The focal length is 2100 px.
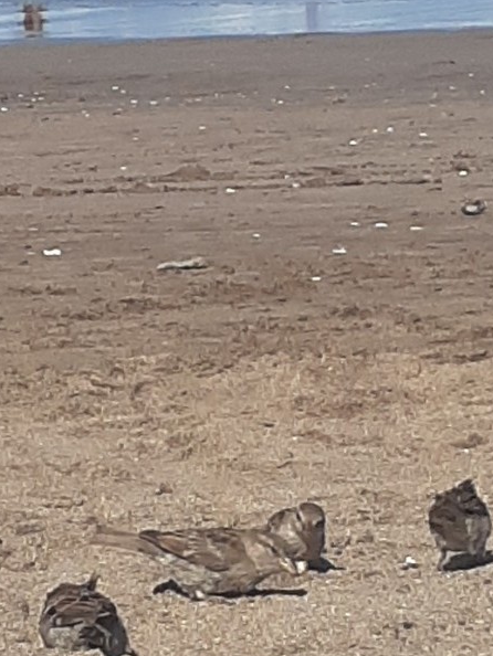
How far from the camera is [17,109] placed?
13005 millimetres

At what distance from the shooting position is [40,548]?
586 centimetres

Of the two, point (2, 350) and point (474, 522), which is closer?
point (474, 522)

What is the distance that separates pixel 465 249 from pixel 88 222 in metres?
1.84

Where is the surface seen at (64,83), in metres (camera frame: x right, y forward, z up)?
(-1.21, 14.01, 1.62)

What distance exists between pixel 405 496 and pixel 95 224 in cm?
376

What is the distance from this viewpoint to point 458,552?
218 inches

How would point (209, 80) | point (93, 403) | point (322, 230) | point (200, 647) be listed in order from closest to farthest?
point (200, 647) < point (93, 403) < point (322, 230) < point (209, 80)

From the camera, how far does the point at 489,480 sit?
6.35 m

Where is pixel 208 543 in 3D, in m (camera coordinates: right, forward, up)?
(-0.10, 5.37, -0.55)

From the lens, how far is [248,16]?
17453 millimetres

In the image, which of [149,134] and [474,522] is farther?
[149,134]

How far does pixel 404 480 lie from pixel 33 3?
13.5 meters

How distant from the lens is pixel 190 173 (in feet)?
35.1

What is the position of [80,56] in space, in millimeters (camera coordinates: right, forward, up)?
(-1201, 15268, 1956)

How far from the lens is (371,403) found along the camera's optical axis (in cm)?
710

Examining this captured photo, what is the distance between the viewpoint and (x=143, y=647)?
5179 mm

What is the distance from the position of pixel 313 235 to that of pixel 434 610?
412cm

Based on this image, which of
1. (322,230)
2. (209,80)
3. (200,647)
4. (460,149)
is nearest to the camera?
(200,647)

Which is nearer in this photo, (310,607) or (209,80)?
(310,607)

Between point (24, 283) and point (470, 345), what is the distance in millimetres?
2068

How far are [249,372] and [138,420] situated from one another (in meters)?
0.58

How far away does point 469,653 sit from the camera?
5.09m
